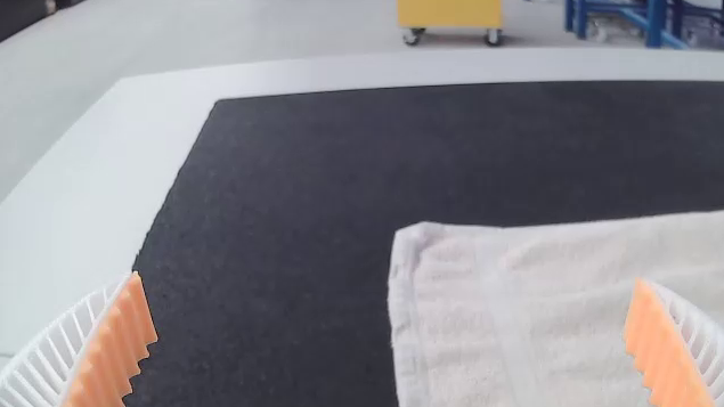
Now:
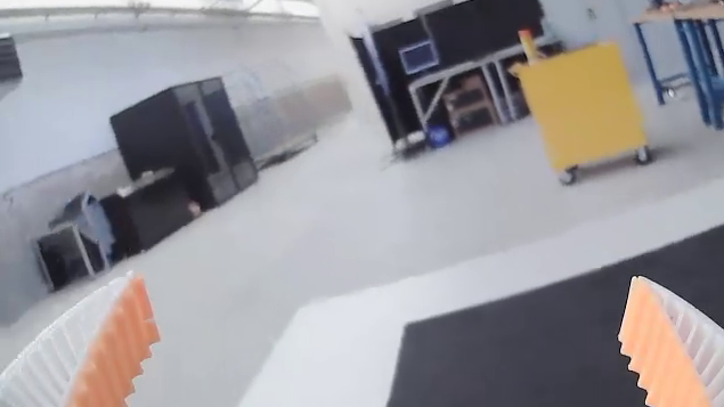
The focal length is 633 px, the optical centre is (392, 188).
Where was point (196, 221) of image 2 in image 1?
[50, 18]
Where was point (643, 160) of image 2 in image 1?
[493, 42]
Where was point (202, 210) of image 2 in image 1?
[57, 7]
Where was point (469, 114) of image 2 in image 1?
out of view
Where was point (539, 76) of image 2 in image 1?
out of view
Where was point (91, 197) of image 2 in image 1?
out of view
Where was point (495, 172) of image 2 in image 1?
[341, 16]
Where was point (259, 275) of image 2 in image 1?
[91, 71]
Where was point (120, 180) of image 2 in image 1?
out of view
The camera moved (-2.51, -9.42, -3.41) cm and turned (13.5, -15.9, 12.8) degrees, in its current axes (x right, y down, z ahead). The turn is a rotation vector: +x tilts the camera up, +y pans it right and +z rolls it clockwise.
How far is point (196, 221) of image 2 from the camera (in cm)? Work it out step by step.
Same point in image 1: (50, 18)
Lens distortion: too large to triangulate
Estimated depth ≈ 658.5 cm
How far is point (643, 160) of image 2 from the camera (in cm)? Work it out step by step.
Same point in image 1: (493, 42)
Lens distortion: too large to triangulate
Estimated depth ≈ 344.5 cm
